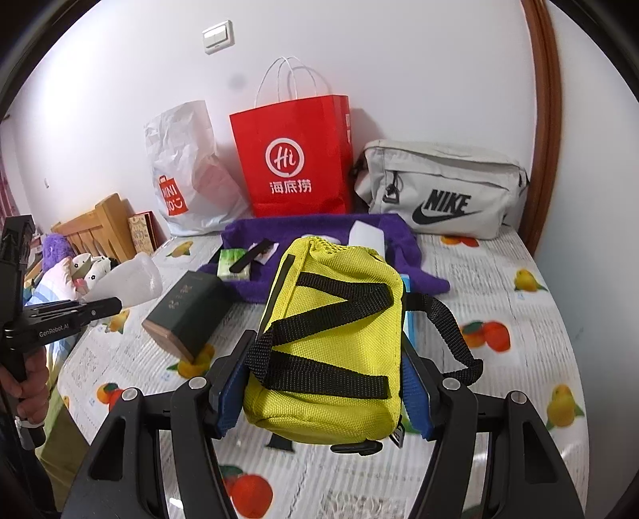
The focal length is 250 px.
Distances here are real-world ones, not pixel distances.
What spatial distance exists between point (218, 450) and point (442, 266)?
0.42 metres

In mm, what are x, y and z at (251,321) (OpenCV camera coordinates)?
(-107, 71, 341)

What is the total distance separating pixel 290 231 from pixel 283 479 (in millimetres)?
439

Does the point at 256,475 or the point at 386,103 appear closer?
the point at 256,475

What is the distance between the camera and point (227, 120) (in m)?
0.53

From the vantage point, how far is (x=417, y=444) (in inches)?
7.32

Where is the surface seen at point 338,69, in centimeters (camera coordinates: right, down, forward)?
(3.1, -45.5, 41.3)

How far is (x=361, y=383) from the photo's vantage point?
0.09 m

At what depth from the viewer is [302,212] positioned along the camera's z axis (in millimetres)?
529

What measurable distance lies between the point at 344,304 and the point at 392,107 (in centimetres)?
53.0

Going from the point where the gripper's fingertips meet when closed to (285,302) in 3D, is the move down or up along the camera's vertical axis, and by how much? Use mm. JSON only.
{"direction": "up", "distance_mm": 22}

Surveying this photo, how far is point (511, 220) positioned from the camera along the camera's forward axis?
52.6 cm

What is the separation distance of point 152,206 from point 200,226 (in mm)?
466

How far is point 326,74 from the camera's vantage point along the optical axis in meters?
0.43

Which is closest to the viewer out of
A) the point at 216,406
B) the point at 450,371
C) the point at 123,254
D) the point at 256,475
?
the point at 216,406

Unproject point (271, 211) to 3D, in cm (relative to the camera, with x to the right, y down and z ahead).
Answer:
(-12.4, -14.0, 55.3)

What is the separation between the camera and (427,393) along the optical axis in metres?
0.07

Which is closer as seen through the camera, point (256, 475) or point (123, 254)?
point (256, 475)

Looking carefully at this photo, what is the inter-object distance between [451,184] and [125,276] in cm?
52.7

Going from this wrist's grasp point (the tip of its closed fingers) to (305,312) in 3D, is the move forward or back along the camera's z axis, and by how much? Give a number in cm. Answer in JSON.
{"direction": "back", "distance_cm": 2.1}

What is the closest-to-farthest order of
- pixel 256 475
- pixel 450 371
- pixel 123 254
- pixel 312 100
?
pixel 256 475 → pixel 450 371 → pixel 312 100 → pixel 123 254

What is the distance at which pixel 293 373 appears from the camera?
3.61 inches

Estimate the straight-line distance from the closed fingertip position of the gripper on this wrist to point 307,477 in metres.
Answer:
0.17

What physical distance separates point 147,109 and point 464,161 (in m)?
0.93

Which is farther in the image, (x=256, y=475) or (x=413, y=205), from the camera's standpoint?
(x=413, y=205)

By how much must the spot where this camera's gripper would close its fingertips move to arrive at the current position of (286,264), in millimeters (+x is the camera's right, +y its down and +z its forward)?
(-22, -41, 4)

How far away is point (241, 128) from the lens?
434 mm
